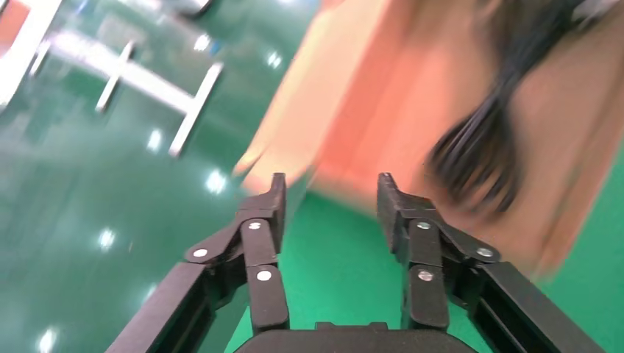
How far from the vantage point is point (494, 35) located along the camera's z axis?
10.46 inches

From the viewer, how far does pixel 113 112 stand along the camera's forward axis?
1347 mm

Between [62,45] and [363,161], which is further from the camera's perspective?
[62,45]

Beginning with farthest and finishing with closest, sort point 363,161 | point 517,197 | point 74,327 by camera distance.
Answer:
point 74,327 → point 363,161 → point 517,197

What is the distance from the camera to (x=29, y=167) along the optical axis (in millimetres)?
1334

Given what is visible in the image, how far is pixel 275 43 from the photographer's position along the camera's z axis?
134.9cm

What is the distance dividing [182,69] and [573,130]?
1440 millimetres

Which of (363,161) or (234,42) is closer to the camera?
(363,161)

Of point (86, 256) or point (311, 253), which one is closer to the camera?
point (311, 253)

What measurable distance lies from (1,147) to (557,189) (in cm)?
188.9

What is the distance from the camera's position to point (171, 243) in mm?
1240

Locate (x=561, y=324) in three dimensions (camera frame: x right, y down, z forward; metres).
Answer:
(0.059, 0.034, 0.075)

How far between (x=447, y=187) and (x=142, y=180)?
1314 millimetres

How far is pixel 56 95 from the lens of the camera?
4.527 feet

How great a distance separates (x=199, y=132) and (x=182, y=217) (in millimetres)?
355

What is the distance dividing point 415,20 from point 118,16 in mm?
1592

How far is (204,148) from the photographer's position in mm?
1310

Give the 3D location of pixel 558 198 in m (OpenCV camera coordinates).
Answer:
(0.166, 0.012, 0.214)

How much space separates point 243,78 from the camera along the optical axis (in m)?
1.343

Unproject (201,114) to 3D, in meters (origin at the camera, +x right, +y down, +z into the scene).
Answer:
(-0.464, -0.277, 1.338)

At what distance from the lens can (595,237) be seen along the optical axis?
8.49 inches

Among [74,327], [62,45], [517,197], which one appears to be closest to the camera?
[517,197]

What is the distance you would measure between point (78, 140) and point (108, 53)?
0.410 metres
